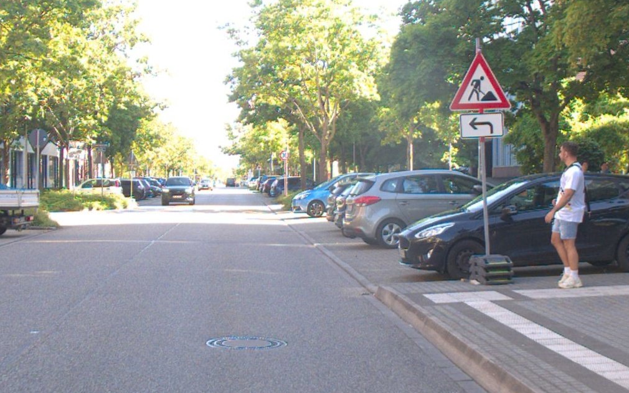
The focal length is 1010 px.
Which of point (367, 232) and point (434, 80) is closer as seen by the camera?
point (367, 232)

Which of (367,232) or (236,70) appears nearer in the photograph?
(367,232)

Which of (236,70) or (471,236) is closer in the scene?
(471,236)

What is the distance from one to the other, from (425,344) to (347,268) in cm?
770

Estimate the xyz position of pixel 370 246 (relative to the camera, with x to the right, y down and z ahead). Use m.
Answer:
(1.20, 1.03, 21.89)

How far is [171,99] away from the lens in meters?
57.5

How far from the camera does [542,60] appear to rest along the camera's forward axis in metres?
24.6

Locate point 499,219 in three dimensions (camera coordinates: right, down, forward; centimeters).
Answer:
(261, 31, 1437)

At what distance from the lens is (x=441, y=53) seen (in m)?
28.7

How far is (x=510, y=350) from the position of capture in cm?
820

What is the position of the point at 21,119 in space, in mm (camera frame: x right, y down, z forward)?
(-16914, -4264, 57237)

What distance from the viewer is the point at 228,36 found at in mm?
50421

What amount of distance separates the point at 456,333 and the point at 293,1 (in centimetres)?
4201

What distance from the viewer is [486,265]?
13.3 meters

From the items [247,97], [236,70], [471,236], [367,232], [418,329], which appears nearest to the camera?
[418,329]

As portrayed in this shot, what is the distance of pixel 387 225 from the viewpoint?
21748 mm

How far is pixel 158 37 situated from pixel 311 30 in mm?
10433

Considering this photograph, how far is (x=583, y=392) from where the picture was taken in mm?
6605

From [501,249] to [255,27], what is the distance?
121 feet

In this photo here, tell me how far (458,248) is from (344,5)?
41264mm

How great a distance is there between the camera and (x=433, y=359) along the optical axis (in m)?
8.94

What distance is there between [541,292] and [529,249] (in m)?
2.81

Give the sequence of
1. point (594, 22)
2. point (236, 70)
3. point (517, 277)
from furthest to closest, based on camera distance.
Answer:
point (236, 70) → point (594, 22) → point (517, 277)
